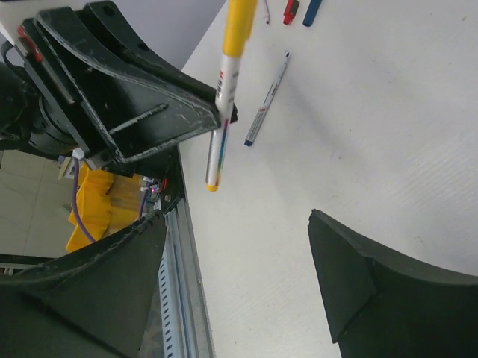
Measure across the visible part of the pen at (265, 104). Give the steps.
Actual size ≈ 13.7 cm
Edges: (247, 146), (288, 51)
Apparent size = √((288 − 247)² + (146 − 51)²) = 103 px
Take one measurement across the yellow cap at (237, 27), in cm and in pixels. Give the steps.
Actual size ≈ 1.1 cm
Edges: (226, 26), (251, 29)
Apparent size = √((251 − 226)² + (29 − 26)²) = 25 px
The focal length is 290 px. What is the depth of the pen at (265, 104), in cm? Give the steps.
Distance from the camera = focal length × actual size ÷ apparent size = 290 × 13.7 ÷ 103 = 38.6 cm
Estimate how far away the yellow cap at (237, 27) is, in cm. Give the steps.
Distance from the camera = focal length × actual size ÷ apparent size = 290 × 1.1 ÷ 25 = 12.8 cm
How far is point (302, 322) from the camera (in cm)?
27.0
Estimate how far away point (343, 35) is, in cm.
32.3
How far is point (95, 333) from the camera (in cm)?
7.7
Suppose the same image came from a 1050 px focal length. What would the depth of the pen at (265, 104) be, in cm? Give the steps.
Distance from the camera = focal length × actual size ÷ apparent size = 1050 × 13.7 ÷ 103 = 139.7 cm
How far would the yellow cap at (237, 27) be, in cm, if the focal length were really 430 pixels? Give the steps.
Distance from the camera = focal length × actual size ÷ apparent size = 430 × 1.1 ÷ 25 = 18.9 cm
